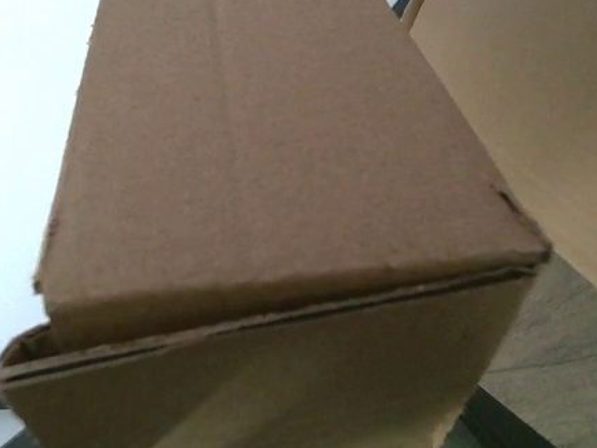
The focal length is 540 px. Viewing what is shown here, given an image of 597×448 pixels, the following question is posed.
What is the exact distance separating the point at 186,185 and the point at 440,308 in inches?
1.10

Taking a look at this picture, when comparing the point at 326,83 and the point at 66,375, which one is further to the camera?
the point at 326,83

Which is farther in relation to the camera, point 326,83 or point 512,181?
point 512,181

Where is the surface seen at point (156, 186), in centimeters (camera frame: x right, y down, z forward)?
(-1.5, -0.4, 5.5)

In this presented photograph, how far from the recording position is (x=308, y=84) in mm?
68

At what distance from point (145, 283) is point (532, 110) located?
17.4cm

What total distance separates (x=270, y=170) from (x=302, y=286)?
0.015 metres

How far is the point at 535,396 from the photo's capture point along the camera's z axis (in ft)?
0.950

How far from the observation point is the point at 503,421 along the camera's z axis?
0.071m

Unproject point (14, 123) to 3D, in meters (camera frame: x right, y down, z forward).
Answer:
(-0.250, -0.088, 0.453)

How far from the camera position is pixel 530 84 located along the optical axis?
0.188 meters

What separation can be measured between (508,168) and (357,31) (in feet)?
0.442

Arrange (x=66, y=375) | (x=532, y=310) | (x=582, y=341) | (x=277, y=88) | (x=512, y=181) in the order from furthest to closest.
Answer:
(x=532, y=310) > (x=582, y=341) > (x=512, y=181) > (x=277, y=88) > (x=66, y=375)

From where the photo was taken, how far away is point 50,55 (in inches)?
15.81

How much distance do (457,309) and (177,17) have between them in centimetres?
5.8

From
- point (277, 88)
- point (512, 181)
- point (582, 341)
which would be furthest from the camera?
point (582, 341)

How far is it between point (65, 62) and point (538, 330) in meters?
0.381

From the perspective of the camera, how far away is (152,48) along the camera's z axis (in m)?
0.073

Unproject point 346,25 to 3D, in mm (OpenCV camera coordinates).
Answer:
(7, -29, 78)

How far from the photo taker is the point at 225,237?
0.051m

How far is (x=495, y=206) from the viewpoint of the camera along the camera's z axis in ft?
0.180

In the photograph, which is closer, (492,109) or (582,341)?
(492,109)

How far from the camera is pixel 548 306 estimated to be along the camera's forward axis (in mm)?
289
